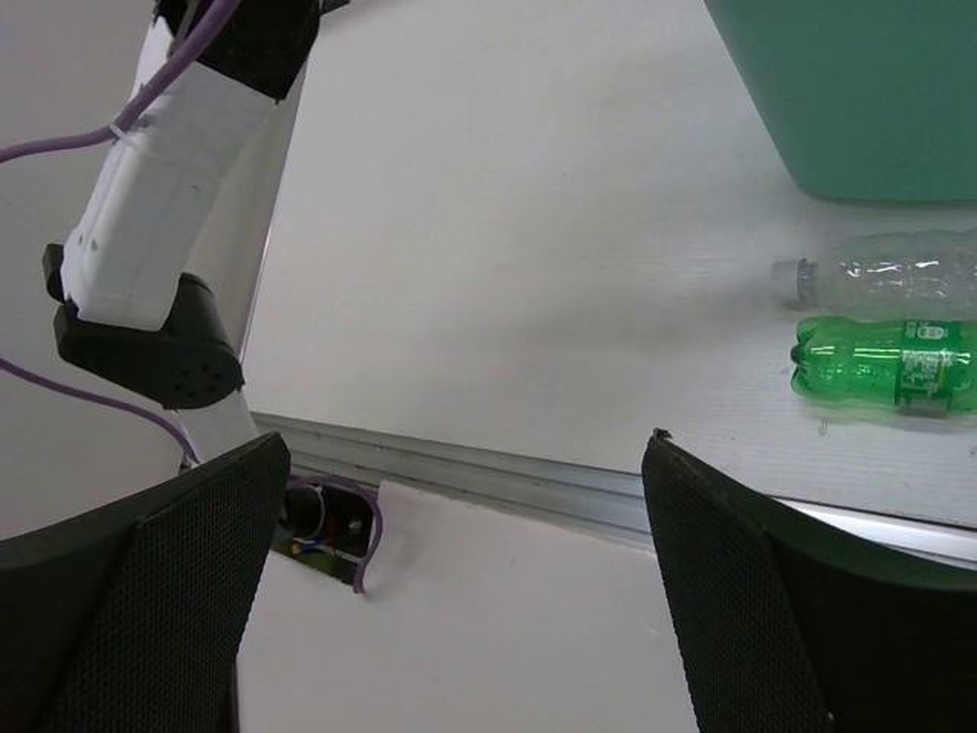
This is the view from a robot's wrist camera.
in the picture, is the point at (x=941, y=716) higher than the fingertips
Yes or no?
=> No.
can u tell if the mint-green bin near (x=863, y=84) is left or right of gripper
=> Right.
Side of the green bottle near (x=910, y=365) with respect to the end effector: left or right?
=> Right.
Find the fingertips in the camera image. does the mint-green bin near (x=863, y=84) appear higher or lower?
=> Higher.
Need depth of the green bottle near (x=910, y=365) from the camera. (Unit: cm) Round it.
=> 38 centimeters.
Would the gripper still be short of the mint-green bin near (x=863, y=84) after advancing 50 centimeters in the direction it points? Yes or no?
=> No.
